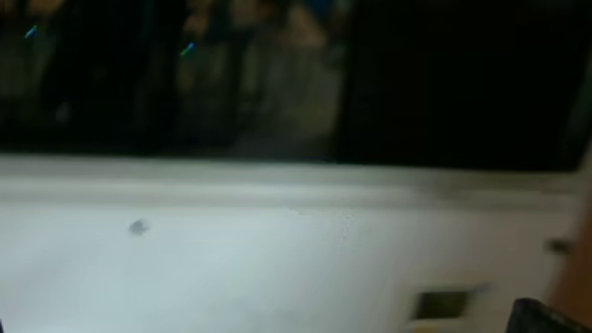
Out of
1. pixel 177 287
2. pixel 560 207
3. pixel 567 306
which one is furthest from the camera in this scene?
pixel 567 306

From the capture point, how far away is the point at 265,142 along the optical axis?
63.1 centimetres

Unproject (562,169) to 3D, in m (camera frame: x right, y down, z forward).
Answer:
(0.358, 0.003, 0.729)

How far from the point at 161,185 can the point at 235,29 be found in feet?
0.632

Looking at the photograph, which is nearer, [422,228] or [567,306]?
[422,228]

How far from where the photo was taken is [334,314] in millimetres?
721

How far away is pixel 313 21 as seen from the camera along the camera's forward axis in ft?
1.843

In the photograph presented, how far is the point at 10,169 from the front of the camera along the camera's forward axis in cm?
55.1

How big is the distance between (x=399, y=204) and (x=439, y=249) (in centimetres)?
9.3

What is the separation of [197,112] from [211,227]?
136 mm

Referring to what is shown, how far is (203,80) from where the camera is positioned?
57.8 cm

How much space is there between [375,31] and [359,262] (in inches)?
11.48

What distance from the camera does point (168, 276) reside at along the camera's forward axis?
635mm

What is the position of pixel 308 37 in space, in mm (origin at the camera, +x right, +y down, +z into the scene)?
(13, -144, 571)

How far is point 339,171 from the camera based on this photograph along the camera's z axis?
66.4 centimetres

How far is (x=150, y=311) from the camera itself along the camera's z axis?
2.161 feet

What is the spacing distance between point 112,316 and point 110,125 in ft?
0.810

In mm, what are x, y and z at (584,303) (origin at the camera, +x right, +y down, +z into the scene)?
(380, 180, 726)

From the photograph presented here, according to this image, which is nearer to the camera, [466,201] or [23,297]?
[23,297]

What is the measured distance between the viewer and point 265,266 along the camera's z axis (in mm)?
656

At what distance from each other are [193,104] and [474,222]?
38.4cm

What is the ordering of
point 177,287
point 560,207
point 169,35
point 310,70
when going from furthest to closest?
point 560,207, point 177,287, point 310,70, point 169,35
